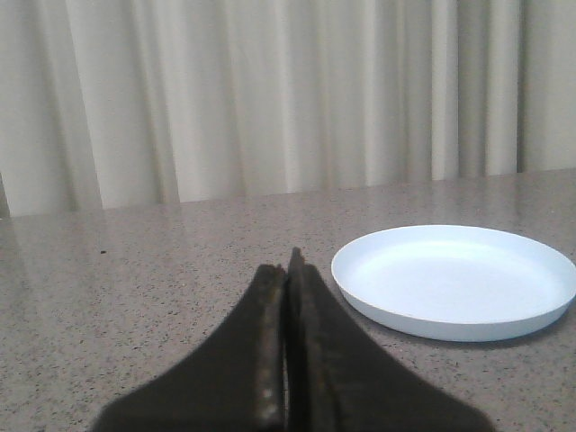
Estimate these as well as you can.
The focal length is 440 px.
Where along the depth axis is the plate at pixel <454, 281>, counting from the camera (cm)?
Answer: approximately 37.2 cm
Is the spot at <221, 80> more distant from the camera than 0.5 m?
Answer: yes
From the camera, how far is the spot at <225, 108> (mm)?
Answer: approximately 691 mm
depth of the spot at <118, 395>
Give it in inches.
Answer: approximately 10.6 in
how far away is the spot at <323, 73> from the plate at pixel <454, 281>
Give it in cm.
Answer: approximately 41.8 cm
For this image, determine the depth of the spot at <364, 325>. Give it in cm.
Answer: approximately 32.1 cm
